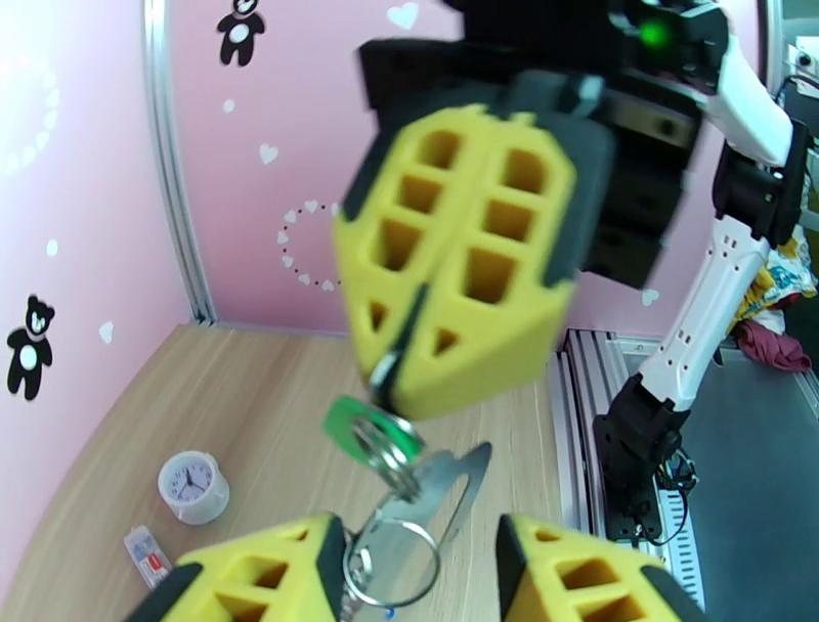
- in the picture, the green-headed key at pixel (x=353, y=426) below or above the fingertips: above
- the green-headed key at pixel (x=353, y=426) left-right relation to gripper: left
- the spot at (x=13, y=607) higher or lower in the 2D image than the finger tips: lower
